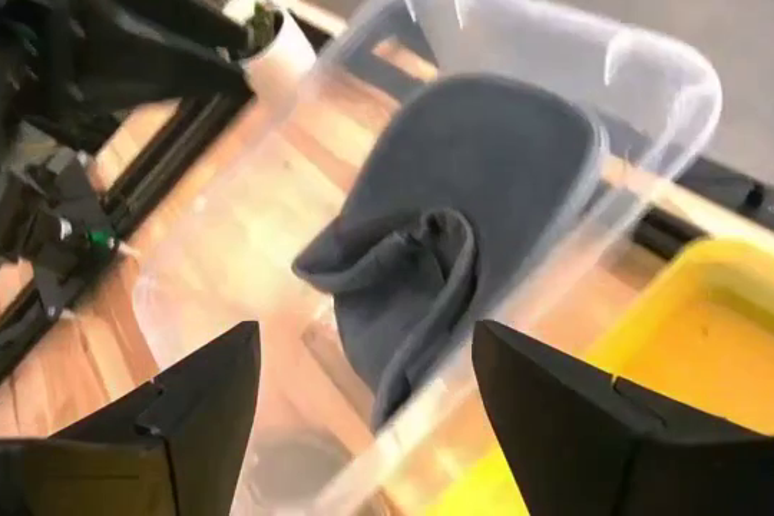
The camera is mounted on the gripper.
gripper line to the yellow bin at (690, 344), vertical (wrist cam) (inches): down by 3
the yellow bin at (690, 344) side relative to gripper (left/right): right
forward TCP travel left to the grey cloth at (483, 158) (inches): 6
